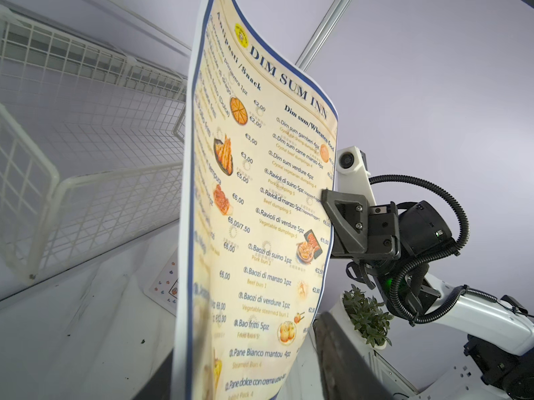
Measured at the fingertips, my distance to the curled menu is 8.9cm.
